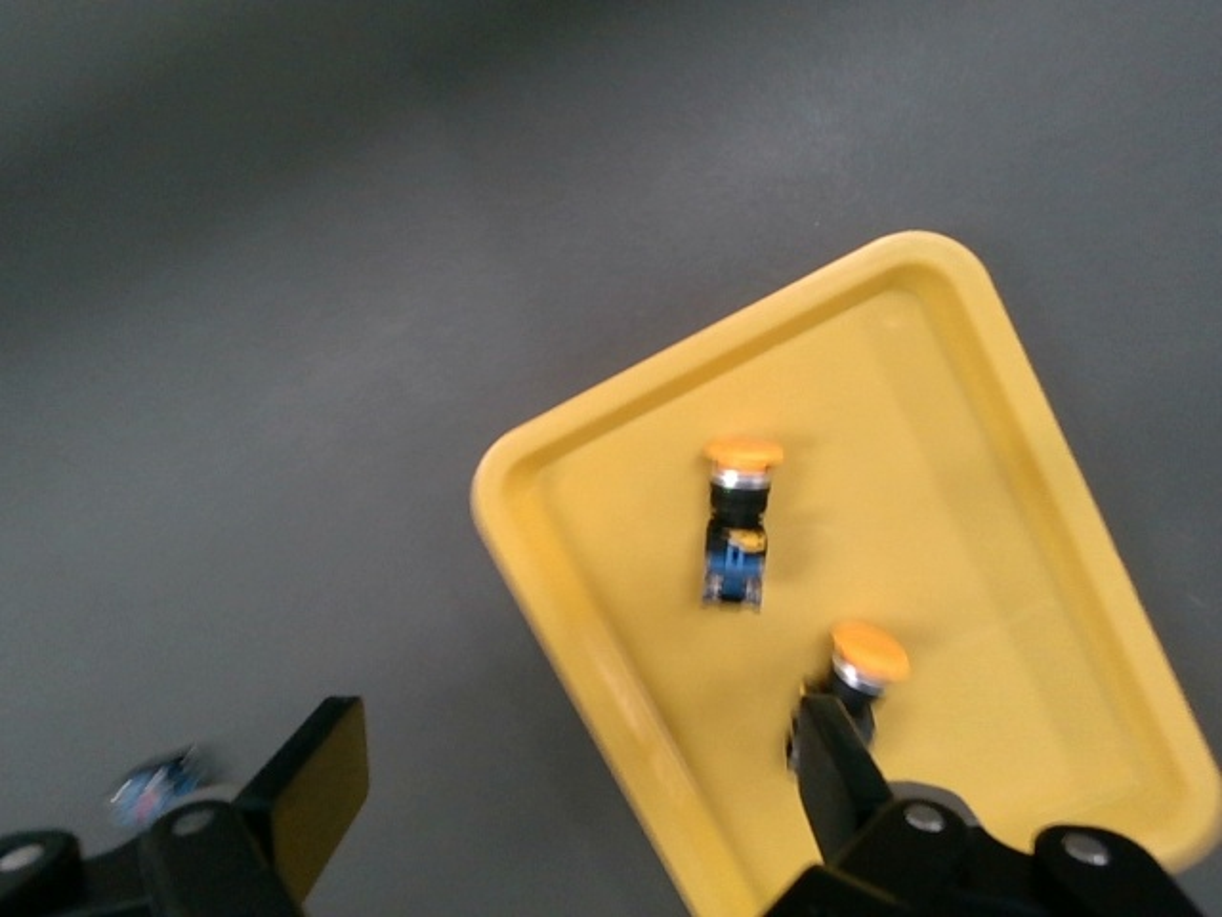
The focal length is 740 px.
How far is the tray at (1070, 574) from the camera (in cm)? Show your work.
Physical size: about 26.6 cm
Edges: (609, 765), (1101, 519)
Size in the image = sqrt((1101 - 609)^2 + (765 - 519)^2) = 550 px
Distance = focal length * physical size / size in the image = 740 * 26.6 / 550 = 35.8 cm
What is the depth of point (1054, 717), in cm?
37.7
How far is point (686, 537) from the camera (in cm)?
38.9
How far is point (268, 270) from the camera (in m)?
0.400
